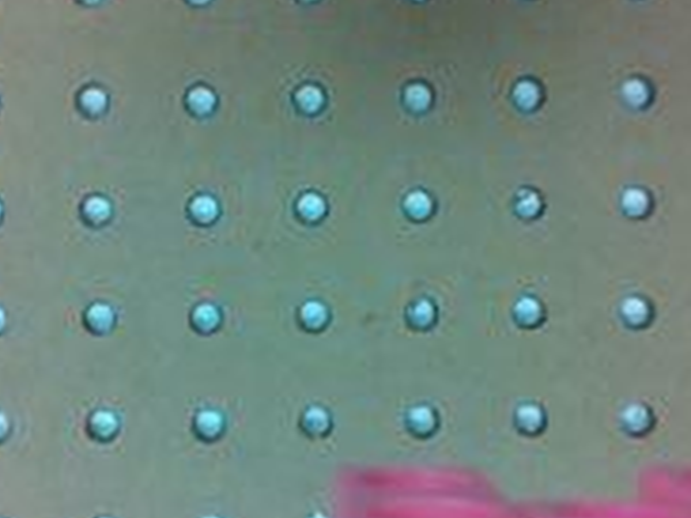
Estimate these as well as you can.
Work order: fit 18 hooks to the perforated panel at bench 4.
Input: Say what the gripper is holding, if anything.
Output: Nothing visible
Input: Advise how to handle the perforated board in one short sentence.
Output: Grip it by its edges and keep it flat so it doesn't bend.
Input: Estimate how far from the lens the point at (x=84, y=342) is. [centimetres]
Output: Around 27.0 cm
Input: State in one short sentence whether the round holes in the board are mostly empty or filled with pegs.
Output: The holes look mostly empty, with no pegs sticking out of them.
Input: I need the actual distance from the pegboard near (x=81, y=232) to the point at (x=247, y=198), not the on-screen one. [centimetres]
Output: Around 4.0 cm
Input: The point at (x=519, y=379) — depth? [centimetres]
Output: Around 27.2 cm
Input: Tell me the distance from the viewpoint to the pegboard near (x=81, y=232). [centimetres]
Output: Around 26.9 cm
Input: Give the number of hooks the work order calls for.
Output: 18 hooks
